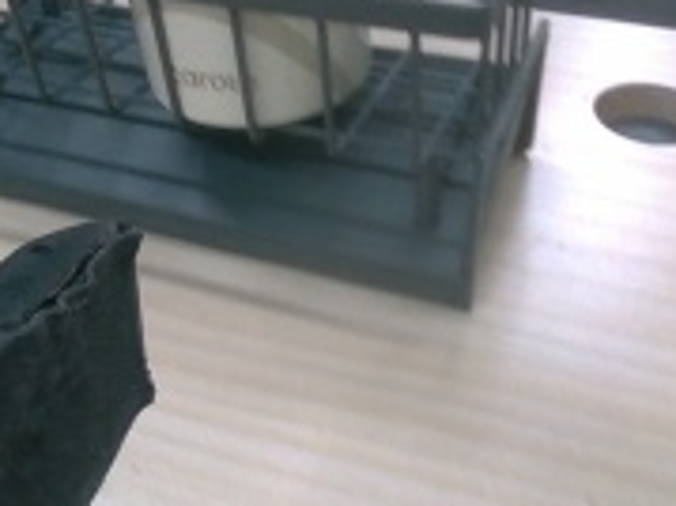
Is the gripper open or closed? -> Can't tell from this view
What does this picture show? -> A white cup with dark lettering sits in a dark wire rack on a light wood surface, with a rough black object at the lower left edge.
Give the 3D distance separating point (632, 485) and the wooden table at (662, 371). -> 4.2 cm
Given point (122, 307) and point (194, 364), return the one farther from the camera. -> point (194, 364)
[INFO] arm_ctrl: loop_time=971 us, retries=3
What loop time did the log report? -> The log reported a loop time of 971 us.
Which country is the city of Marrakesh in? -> Morocco
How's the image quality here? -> It's blurry and low-res, with bright, washed-out light on the right.
